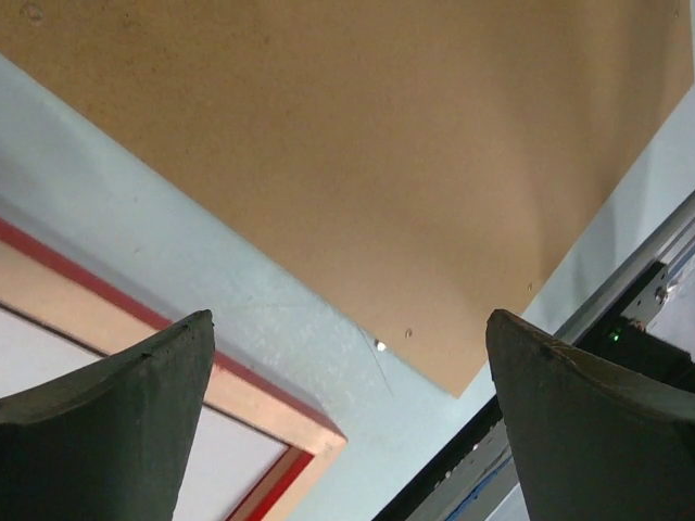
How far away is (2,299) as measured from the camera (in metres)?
0.140

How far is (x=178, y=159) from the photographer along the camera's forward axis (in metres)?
0.167

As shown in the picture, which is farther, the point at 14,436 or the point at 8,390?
the point at 8,390

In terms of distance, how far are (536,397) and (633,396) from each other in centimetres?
3.1

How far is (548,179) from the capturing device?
0.299 metres

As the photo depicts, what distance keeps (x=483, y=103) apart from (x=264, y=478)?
228 millimetres

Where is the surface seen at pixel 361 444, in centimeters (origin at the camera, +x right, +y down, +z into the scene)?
(0.9, 11.8, 29.9)

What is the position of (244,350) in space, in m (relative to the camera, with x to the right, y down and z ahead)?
(-0.048, 0.042, 0.219)

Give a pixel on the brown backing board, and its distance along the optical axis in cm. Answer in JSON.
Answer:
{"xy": [378, 141], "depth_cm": 21.3}

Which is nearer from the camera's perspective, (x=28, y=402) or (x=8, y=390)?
(x=28, y=402)

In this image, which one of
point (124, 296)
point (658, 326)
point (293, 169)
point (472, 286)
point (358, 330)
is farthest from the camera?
point (658, 326)

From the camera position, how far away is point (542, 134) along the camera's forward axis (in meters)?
0.278

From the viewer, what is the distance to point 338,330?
248 millimetres

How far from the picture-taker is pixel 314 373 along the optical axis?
25.1 cm

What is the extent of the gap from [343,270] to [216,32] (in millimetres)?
118

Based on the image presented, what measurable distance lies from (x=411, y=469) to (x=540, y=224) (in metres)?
0.201

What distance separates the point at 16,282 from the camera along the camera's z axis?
141 mm

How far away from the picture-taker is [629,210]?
384 millimetres
